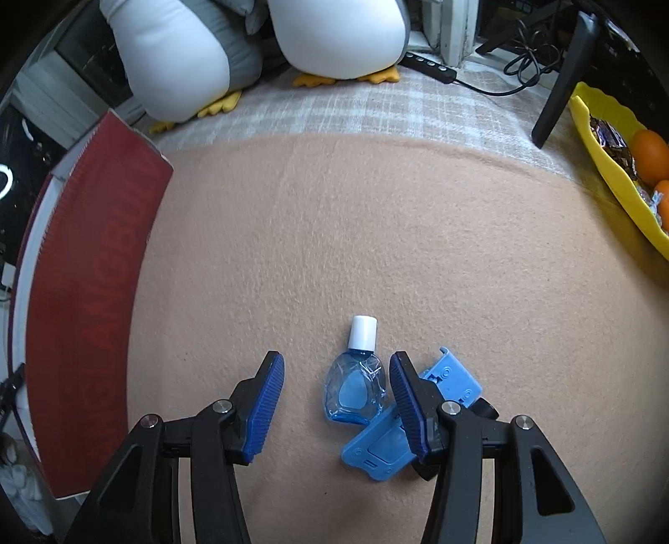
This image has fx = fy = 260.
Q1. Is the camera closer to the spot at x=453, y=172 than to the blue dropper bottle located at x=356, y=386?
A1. Nope

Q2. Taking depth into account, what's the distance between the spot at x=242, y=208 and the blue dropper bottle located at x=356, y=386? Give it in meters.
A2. I get 0.142 m.

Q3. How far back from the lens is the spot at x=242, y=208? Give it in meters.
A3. The depth is 0.173 m.

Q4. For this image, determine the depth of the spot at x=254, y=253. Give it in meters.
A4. 0.162 m from the camera.

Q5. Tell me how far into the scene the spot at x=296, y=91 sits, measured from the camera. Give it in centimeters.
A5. 20.2 cm.

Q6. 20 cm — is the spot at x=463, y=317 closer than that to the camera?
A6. Yep

